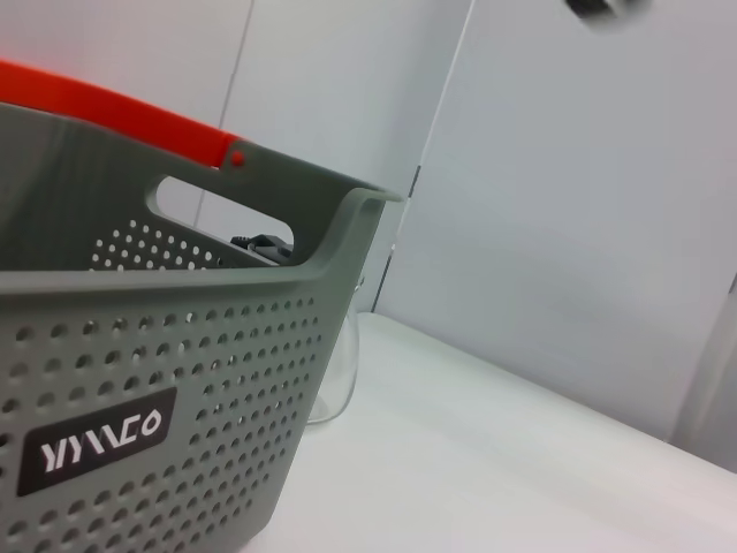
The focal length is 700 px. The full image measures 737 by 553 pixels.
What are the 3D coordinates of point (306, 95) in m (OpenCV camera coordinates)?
(-0.050, -0.174, 0.660)

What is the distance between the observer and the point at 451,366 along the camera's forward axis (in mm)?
802

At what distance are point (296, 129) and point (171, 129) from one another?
24.3cm

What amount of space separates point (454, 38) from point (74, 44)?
53.9cm

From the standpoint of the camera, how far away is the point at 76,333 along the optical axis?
0.195 m

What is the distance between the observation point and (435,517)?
0.449 meters

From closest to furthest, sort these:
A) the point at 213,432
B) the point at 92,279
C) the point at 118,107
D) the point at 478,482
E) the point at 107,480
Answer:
1. the point at 92,279
2. the point at 107,480
3. the point at 213,432
4. the point at 118,107
5. the point at 478,482

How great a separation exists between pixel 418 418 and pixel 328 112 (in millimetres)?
313

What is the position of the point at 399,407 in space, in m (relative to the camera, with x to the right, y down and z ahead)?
(0.034, 0.112, 0.619)

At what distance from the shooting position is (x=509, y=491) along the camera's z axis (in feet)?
1.716

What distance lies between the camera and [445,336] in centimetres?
91.7

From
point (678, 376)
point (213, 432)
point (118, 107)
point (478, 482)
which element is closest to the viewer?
point (213, 432)

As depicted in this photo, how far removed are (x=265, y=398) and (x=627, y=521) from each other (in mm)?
362

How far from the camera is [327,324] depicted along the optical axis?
0.333 metres

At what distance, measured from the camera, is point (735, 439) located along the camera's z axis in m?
0.797

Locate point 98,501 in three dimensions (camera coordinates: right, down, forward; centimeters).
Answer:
(-8.4, 7.1, 22.8)

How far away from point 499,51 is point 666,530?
57.4 cm

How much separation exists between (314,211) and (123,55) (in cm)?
19.6

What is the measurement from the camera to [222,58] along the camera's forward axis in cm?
55.3

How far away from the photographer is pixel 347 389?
1.935ft

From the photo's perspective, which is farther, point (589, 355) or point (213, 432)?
point (589, 355)

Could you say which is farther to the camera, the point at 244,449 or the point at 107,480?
the point at 244,449

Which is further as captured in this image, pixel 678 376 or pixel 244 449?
pixel 678 376
